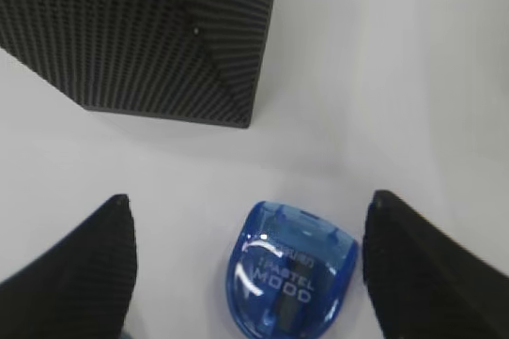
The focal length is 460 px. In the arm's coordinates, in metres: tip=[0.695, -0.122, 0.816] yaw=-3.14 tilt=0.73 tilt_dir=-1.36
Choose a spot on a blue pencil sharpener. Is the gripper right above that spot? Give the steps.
Blue pencil sharpener: pixel (293, 286)
Spot straight below the gripper: (261, 213)
Gap right in the image ≈ 0.010 m
Gap up in the image ≈ -0.022 m
Image right, in the arm's axes = (cos(yaw), sin(yaw)) = (cos(-3.14), sin(-3.14)) = (-1.000, -0.002)
Image up, in the arm's axes = (-sin(yaw), cos(yaw)) = (0.002, -1.000)
Move = gap right * image right + gap up * image up = 0.010 * (-1.000, -0.002) + (-0.022) * (0.002, -1.000) = (-0.010, 0.022) m
Target = tip + move = (0.695, -0.122) + (-0.010, 0.022) = (0.685, -0.100) m
Length of the move = sqrt((-0.010)^2 + 0.022^2) = 0.024 m
Lined up (within 0.02 m)? 0.024 >= 0.02, so no
